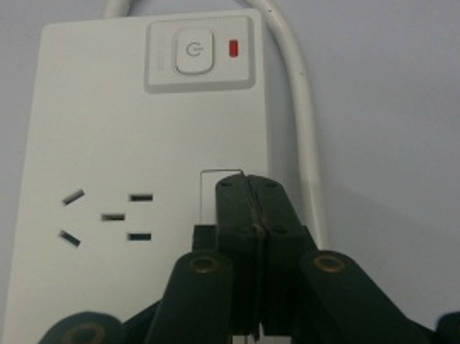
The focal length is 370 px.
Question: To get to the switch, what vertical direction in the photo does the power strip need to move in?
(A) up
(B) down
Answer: (A) up

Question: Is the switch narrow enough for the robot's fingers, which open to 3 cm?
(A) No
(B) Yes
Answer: (B) Yes

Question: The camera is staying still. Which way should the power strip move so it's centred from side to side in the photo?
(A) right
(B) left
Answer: (A) right

